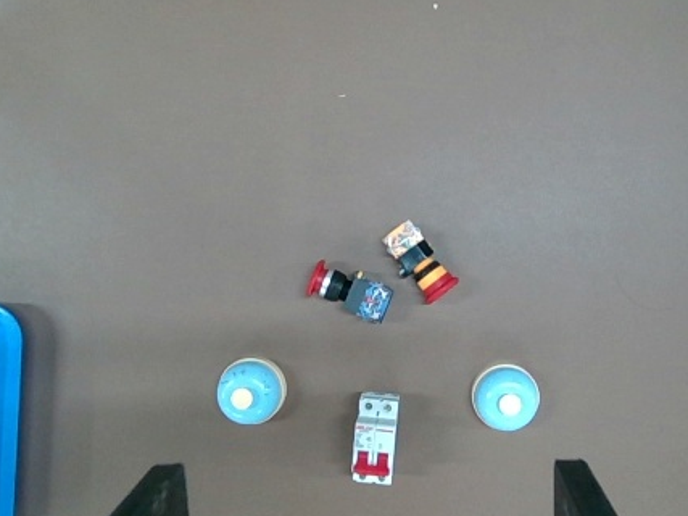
Tell the distance of the fingers tips to the white breaker at column 377, row 408.
16.3 inches

